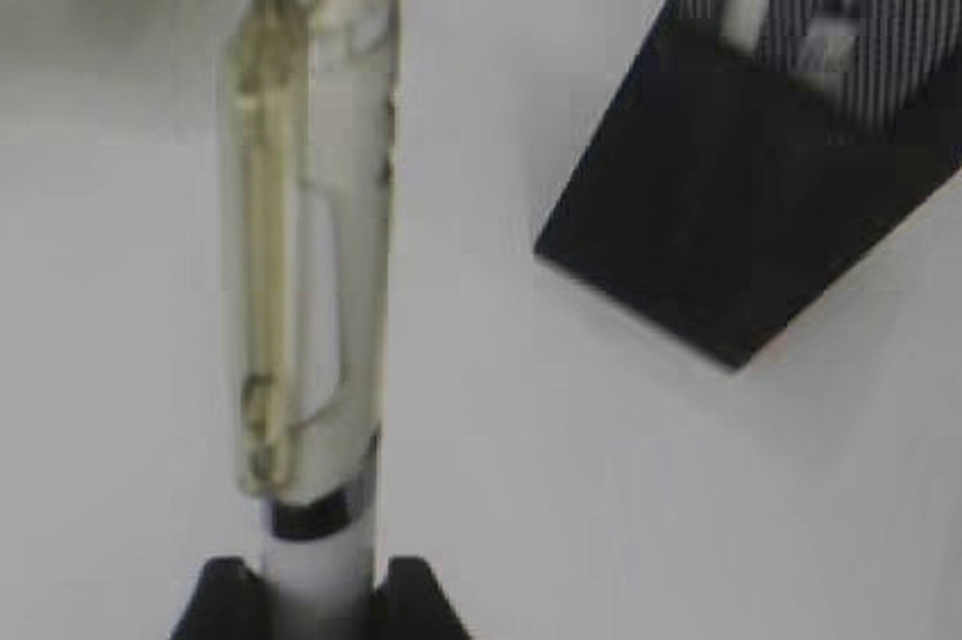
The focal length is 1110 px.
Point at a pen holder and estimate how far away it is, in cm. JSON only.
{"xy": [731, 189], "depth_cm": 27.6}
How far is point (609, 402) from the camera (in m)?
0.329
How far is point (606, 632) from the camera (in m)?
0.304
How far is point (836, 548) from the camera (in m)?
0.318
